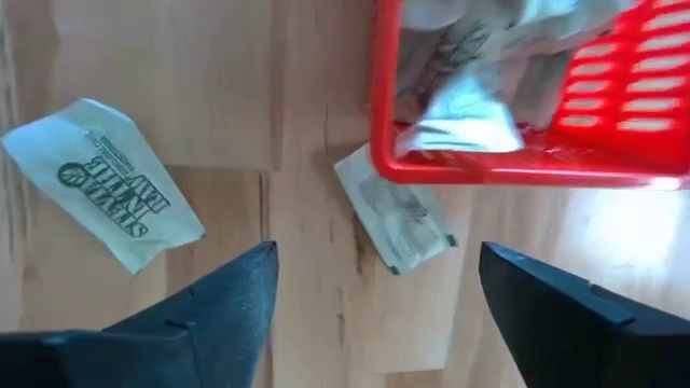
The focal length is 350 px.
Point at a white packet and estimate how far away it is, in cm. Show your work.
Location: (80, 151)
Opposite edges: (54, 113), (152, 258)
Size in the image = √((152 - 54)² + (258 - 113)²) = 175 px
Actual size ≈ 5.8 cm
Distance from the camera = focal length · actual size / size in the image = 350 · 5.8 / 175 = 11.6 cm
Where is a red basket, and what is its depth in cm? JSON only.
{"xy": [615, 143], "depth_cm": 13.3}
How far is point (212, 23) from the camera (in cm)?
12.1
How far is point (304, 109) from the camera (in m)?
0.135
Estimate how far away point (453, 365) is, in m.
0.185
